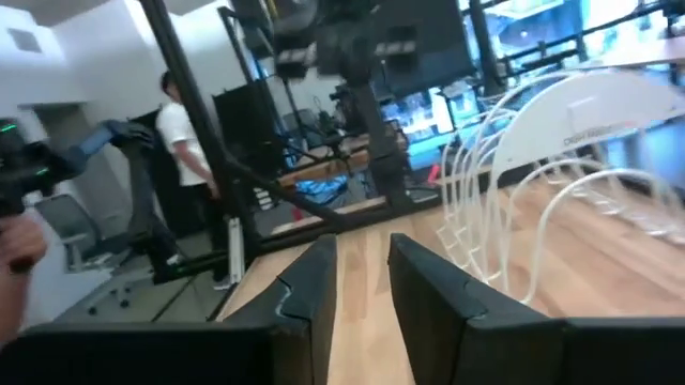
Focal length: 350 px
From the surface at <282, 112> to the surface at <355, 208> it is 254.3 centimetres.
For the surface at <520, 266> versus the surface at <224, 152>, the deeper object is the surface at <224, 152>.
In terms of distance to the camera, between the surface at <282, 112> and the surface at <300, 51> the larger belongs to the surface at <282, 112>.
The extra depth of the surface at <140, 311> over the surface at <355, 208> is 209.4 centimetres.
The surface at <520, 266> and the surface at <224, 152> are 63.3 centimetres apart.
